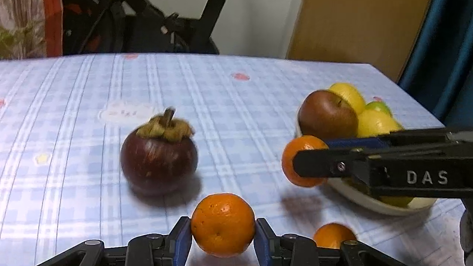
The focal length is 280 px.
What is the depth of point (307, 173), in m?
0.17
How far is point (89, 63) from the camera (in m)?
0.38
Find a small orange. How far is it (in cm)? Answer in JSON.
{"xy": [223, 229], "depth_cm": 13.4}
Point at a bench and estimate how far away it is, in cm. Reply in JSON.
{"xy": [40, 114], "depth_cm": 27.4}
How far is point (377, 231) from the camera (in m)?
0.23
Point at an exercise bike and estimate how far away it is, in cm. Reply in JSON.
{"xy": [142, 31], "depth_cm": 101.9}
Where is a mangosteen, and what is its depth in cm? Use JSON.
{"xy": [159, 155], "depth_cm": 18.8}
